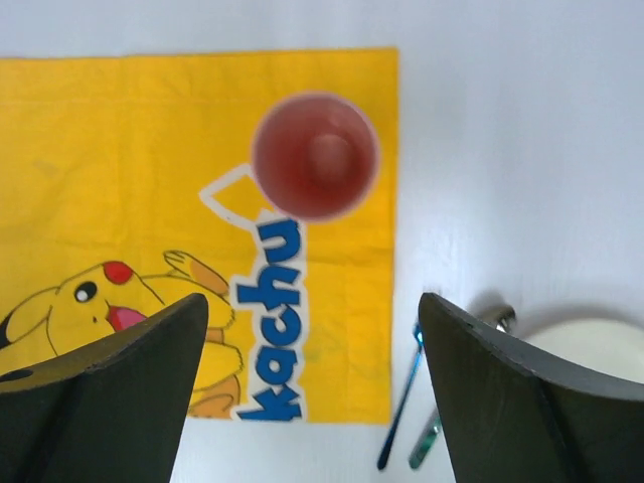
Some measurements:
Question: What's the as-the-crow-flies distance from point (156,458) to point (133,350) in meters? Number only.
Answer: 0.034

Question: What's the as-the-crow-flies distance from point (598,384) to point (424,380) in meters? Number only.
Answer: 0.374

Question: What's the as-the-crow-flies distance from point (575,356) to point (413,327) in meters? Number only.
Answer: 0.163

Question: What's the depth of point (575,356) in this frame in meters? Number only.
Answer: 0.392

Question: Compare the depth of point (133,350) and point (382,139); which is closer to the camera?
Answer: point (133,350)

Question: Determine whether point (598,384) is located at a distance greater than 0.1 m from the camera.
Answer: no

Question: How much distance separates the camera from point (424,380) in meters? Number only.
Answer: 0.417

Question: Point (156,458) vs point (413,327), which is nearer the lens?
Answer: point (156,458)

